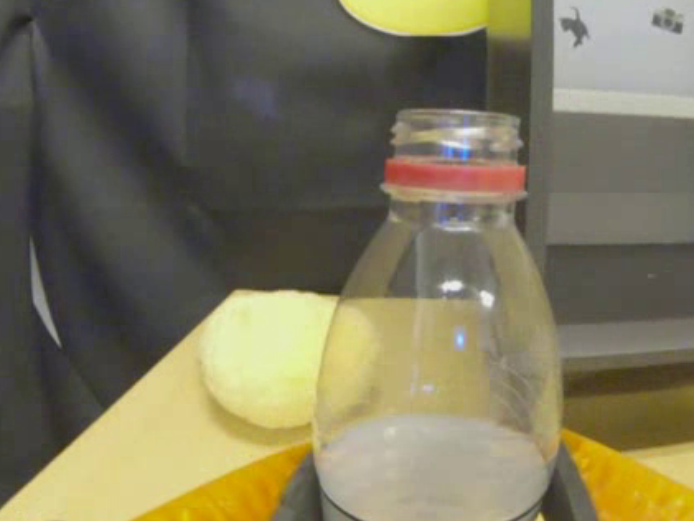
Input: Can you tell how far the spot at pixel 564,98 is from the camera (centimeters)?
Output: 31.5 centimeters
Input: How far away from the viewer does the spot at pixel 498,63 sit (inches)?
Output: 18.6 inches
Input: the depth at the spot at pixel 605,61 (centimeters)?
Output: 54.6 centimeters
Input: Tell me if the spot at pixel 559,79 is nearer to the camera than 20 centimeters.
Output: no
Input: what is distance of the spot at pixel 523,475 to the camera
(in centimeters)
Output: 10.8 centimeters
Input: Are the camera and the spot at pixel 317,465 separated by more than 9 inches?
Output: no
